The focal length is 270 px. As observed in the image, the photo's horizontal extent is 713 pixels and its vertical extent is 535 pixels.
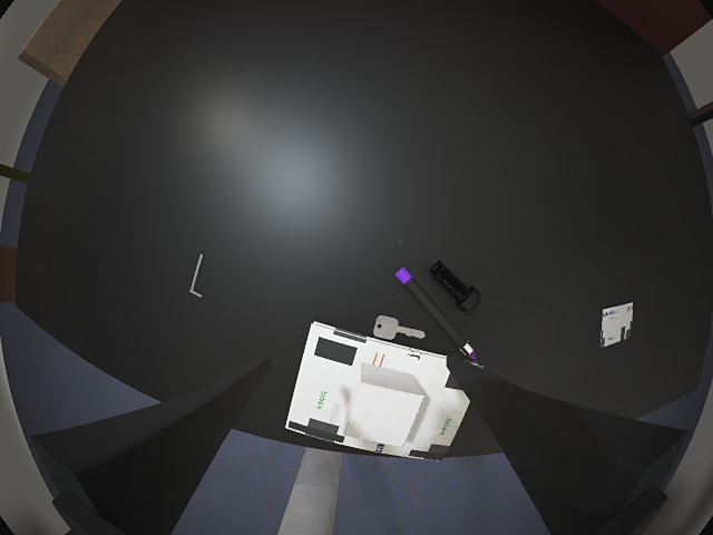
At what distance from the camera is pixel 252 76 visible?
0.893 feet

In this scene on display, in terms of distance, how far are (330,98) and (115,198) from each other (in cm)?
33.3

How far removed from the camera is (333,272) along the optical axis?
0.263 meters

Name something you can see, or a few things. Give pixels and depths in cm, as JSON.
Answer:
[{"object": "book", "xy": [338, 379], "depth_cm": 24.6}, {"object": "marker", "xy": [436, 312], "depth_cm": 24.9}, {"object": "card", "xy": [616, 324], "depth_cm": 25.2}, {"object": "bolt", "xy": [456, 287], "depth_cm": 24.2}, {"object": "hex key", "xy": [195, 276], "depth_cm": 26.3}, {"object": "block", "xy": [382, 405], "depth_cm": 19.3}]

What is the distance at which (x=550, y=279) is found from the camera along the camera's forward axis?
0.847 ft

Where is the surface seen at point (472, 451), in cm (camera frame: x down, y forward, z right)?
(22.4, 25.4, 14.2)

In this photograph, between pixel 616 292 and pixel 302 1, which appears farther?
pixel 302 1

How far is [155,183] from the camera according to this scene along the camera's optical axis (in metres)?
0.271

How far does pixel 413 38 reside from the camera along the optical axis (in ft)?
0.885

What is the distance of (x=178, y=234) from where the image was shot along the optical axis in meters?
0.268

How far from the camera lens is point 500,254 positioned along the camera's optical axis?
0.854 ft

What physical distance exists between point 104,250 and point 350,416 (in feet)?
1.302

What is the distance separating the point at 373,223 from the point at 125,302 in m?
0.340

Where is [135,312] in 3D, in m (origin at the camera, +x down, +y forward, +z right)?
(0.059, 0.267, -0.289)

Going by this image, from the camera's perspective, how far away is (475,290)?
23.9cm

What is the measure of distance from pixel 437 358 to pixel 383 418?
0.275 ft
